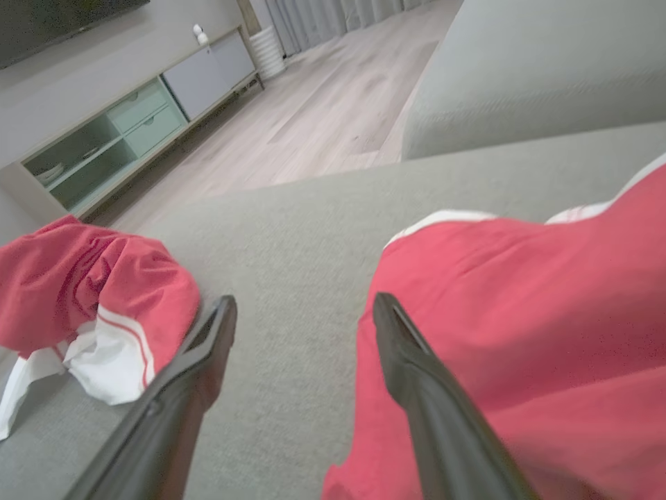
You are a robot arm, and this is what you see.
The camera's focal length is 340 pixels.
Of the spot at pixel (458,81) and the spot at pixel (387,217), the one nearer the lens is the spot at pixel (387,217).
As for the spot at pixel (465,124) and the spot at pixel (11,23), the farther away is the spot at pixel (11,23).
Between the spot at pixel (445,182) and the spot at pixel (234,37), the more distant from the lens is the spot at pixel (234,37).
